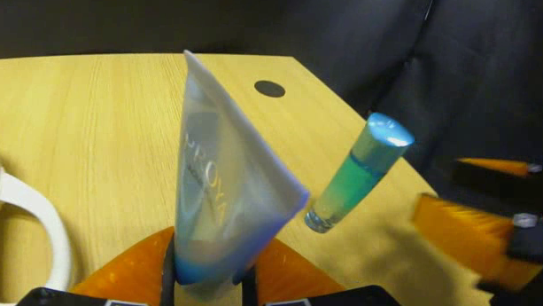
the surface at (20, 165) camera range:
20.1 cm
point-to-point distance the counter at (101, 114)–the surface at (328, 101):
36.5 cm
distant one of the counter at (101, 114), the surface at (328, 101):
the surface at (328, 101)
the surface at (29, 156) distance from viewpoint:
21.3 cm
